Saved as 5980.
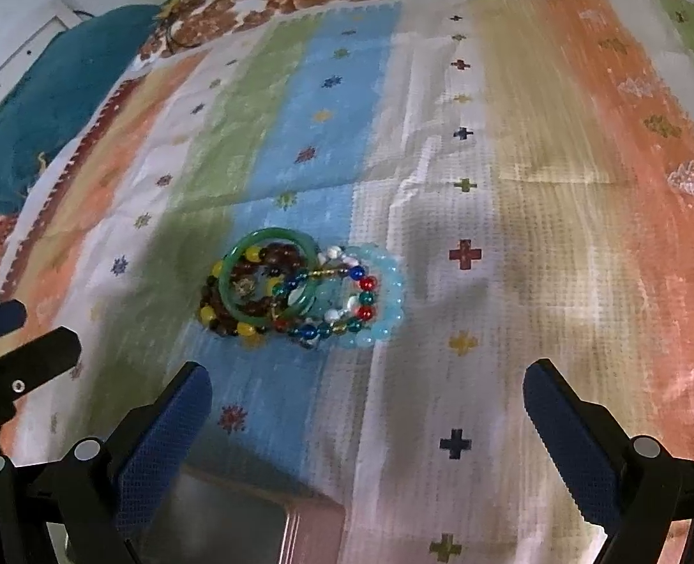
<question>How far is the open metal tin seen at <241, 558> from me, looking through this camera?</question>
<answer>Judging by eye, the open metal tin seen at <241, 558> is 131 mm from the camera.</answer>
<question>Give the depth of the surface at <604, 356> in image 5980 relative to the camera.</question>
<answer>Looking through the camera, the surface at <604, 356> in image 5980 is about 182 mm away.</answer>
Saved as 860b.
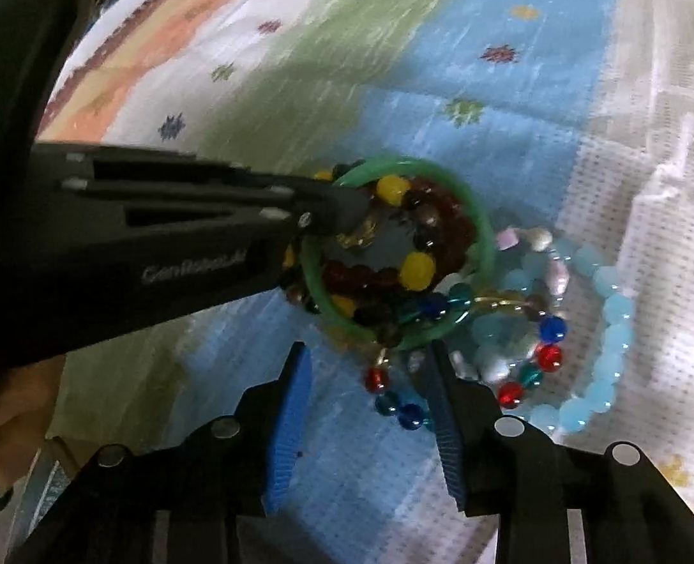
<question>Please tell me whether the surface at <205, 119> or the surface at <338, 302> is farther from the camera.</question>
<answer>Looking at the surface at <205, 119> and the surface at <338, 302>, the one further back is the surface at <205, 119>.</answer>
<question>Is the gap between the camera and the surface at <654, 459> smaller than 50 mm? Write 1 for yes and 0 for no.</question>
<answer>0</answer>
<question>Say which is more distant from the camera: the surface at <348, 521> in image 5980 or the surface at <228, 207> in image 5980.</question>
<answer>For the surface at <348, 521> in image 5980 versus the surface at <228, 207> in image 5980, the deeper object is the surface at <228, 207> in image 5980.</answer>
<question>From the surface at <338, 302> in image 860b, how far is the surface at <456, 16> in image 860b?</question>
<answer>The surface at <456, 16> in image 860b lies at a distance from the surface at <338, 302> in image 860b of about 199 mm.</answer>
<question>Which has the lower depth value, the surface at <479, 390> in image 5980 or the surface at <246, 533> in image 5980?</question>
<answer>When the surface at <479, 390> in image 5980 and the surface at <246, 533> in image 5980 are compared by distance to the camera, the closer is the surface at <246, 533> in image 5980.</answer>
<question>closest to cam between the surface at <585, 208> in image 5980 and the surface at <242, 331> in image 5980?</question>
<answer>Depth-wise, of the surface at <585, 208> in image 5980 and the surface at <242, 331> in image 5980, the nearer is the surface at <585, 208> in image 5980.</answer>
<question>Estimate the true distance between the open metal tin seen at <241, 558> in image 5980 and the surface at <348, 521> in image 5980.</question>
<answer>In the real scene, the open metal tin seen at <241, 558> in image 5980 and the surface at <348, 521> in image 5980 are separated by 72 mm, point to point.</answer>
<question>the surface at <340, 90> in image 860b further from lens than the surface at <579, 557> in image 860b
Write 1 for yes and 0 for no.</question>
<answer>1</answer>
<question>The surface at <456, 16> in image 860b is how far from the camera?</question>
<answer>Along the camera's viewing axis, the surface at <456, 16> in image 860b is 205 mm out.</answer>
